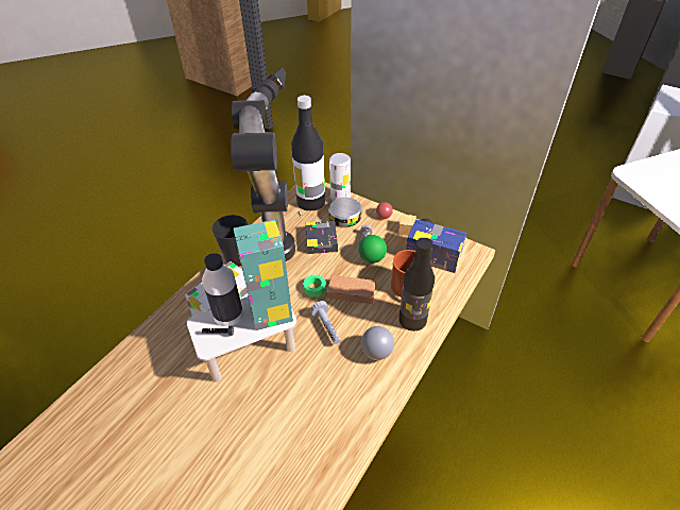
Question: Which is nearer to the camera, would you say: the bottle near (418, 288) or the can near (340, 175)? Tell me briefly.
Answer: That would be the bottle.

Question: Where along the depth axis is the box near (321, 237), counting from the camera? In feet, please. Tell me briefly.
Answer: That's 4.0 feet.

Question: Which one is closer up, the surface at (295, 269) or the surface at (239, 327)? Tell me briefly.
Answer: That's the surface at (239, 327).

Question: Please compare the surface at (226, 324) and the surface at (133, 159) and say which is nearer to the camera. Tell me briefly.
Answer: It looks like the surface at (226, 324) is nearer.

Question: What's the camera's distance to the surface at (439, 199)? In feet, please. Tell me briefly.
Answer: 5.1 feet from the camera.

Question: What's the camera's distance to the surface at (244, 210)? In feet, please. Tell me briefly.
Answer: I'd say 7.5 feet.

